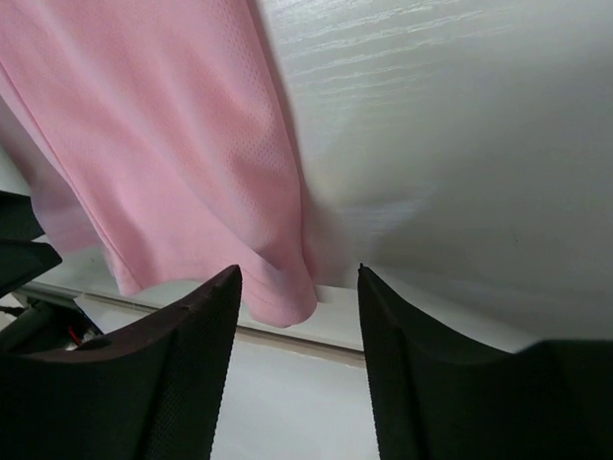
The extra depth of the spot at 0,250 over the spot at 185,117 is 5.0 cm.
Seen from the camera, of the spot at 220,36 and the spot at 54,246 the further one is the spot at 54,246.
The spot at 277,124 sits 13.3 cm from the camera.
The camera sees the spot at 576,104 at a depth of 8.8 cm.
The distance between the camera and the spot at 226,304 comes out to 12.6 cm.
